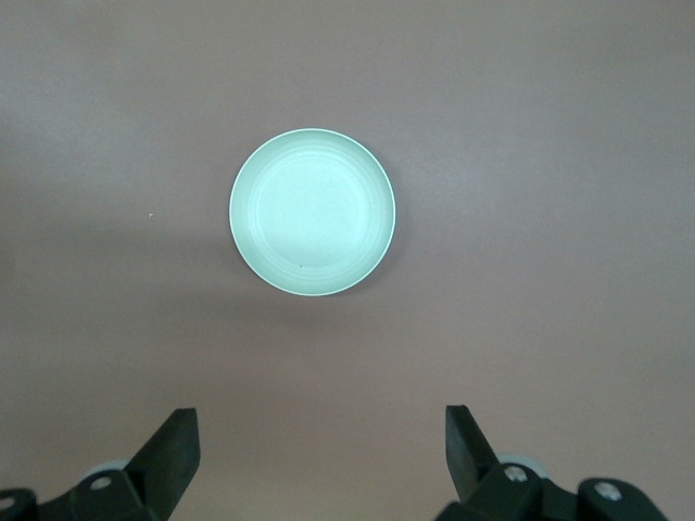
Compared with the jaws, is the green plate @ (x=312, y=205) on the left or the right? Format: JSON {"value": "left"}
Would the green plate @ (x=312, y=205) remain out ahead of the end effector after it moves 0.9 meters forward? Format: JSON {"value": false}
